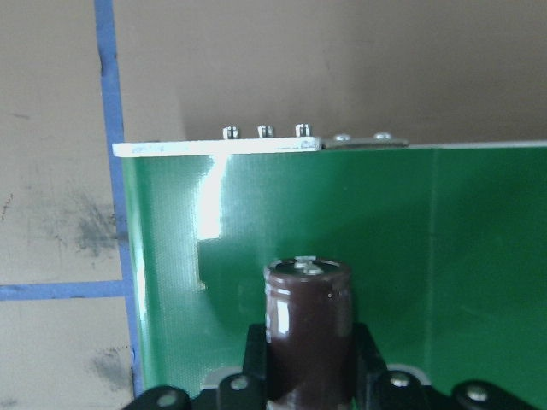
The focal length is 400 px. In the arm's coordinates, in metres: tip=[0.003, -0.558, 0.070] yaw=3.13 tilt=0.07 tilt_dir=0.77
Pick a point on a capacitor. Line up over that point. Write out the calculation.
Capacitor: pixel (307, 328)
Spot straight below the gripper: (306, 348)
Offset right in the image ≈ -0.001 m
Offset up in the image ≈ 0.021 m
Image right, in the arm's axes = (cos(yaw), sin(yaw)) = (cos(3.13), sin(3.13)) = (-1.000, 0.012)
Image up, in the arm's axes = (-sin(yaw), cos(yaw)) = (-0.012, -1.000)
Move = offset right × image right + offset up × image up = -0.001 × (-1.000, 0.012) + 0.021 × (-0.012, -1.000) = (0.001, -0.021) m
Goal = tip + move = (0.003, -0.558) + (0.001, -0.021) = (0.004, -0.579) m
Distance to move = √(0.001² + (-0.021)²) = 0.021 m
Lined up before the move (within 0.02 m)? 0.021 ≥ 0.02, so no
